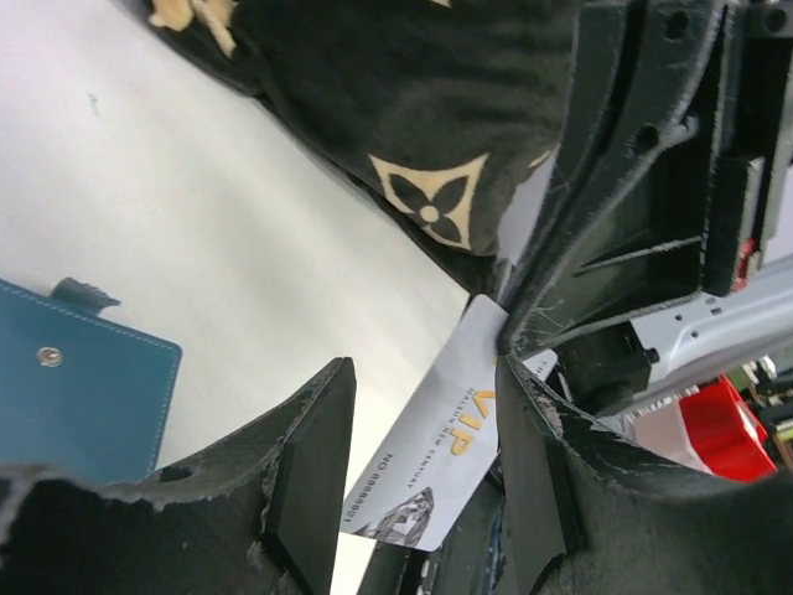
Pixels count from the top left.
Query: What is the fingertip distance to the wallet near [37, 384], in cm? No need to be exact.
Result: approximately 16 cm
